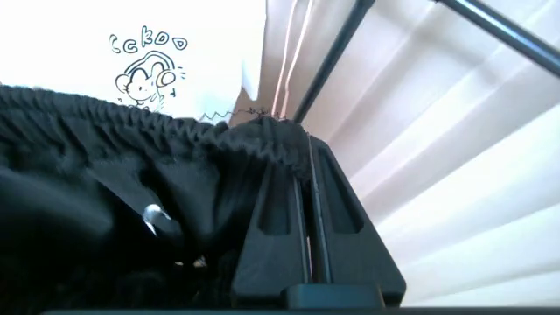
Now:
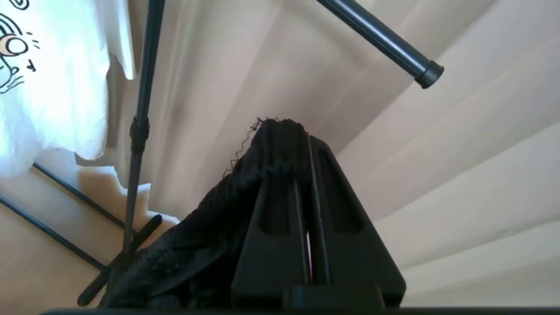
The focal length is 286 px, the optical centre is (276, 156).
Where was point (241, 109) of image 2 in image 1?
[352, 124]
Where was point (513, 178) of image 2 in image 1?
out of view
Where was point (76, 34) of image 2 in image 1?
[217, 65]
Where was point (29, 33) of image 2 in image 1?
[180, 67]
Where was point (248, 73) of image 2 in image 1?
[366, 92]
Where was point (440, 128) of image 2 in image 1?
out of view
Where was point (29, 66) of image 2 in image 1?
[172, 93]
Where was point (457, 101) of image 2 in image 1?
out of view
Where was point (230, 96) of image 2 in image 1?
[342, 112]
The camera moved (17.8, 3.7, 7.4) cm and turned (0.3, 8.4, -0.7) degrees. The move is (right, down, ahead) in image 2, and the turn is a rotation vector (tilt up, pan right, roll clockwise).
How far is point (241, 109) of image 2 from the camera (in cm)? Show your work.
Match in image 1: (352, 124)
Lens distortion: small
Without the rotation = (352, 124) rotated by (-0.3, -8.4, 0.7) degrees = (309, 127)
Parallax in x = 309 - 241 = 68 px
Pixels from centre = 309 - 276 = 33 px
Depth = (focal length × move right - pixels from centre × move ahead) / parallax = (286 × 17.8 - 33 × 7.4) / 68 = (5090.8 - 244.2) / 68 = 4846.6 / 68 = 71.3 cm
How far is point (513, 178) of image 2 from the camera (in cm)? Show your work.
Match in image 1: out of view, so can't triangulate
Estimated depth ≈ 49.5 cm
